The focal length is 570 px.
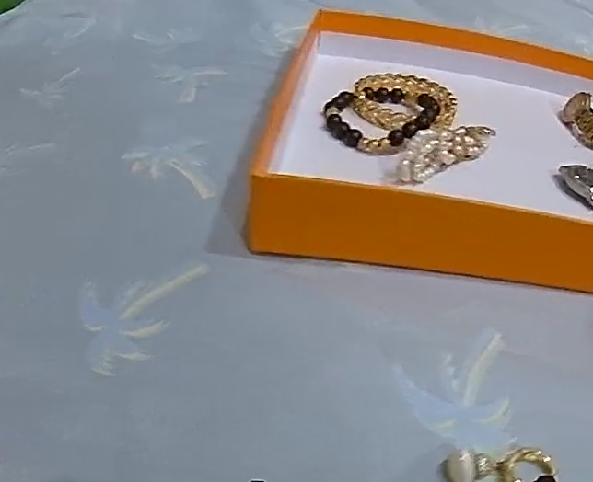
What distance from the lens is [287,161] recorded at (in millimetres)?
245

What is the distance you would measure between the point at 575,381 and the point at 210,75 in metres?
0.26

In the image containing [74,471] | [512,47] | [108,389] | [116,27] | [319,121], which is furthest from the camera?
[116,27]

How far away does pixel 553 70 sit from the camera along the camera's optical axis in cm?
33.4

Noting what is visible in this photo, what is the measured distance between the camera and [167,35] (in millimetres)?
377

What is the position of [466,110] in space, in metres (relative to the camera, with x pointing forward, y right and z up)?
(0.304, 0.092, 0.076)

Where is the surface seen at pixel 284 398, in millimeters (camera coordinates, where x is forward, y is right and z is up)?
(152, -4, -43)

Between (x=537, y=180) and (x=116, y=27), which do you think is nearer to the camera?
(x=537, y=180)

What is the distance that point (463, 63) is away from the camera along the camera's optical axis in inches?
13.42

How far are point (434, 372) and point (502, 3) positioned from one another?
385 millimetres

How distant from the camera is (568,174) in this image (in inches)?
9.66

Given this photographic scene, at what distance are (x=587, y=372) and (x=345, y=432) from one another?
8.4 centimetres

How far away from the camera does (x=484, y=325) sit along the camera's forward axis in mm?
176

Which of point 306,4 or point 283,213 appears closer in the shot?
point 283,213

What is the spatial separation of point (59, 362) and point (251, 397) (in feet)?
0.20

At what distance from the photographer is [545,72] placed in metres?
0.34

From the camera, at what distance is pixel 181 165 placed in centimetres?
24.5
